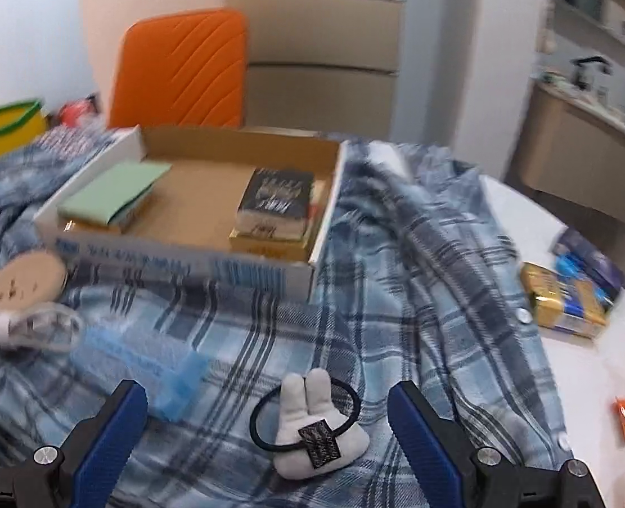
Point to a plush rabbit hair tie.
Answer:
[310,431]

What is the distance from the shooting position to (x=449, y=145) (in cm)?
117.0

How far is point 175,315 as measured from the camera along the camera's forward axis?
0.213 metres

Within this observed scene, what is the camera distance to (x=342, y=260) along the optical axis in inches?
10.02

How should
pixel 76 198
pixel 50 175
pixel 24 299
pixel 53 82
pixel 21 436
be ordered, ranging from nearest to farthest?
pixel 21 436 < pixel 24 299 < pixel 76 198 < pixel 50 175 < pixel 53 82

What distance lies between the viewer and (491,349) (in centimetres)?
18.4

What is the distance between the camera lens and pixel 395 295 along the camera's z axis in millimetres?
239

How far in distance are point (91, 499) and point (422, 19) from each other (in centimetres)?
167.1

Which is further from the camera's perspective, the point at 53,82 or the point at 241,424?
the point at 53,82

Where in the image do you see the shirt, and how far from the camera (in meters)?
[409, 270], 0.253 meters

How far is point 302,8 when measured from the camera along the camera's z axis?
821mm

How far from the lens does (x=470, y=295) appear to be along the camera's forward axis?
0.684 feet

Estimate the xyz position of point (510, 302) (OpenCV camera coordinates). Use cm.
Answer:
(14.7, 3.1, 22.2)

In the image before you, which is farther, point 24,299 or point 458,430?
point 24,299

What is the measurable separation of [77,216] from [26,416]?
174 mm

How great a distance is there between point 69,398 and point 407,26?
5.352ft

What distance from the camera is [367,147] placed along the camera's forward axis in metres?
0.431

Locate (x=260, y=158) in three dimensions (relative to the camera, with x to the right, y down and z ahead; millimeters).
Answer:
(-53, -103, 356)

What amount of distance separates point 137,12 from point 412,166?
5.333 feet

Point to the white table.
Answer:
(606, 360)
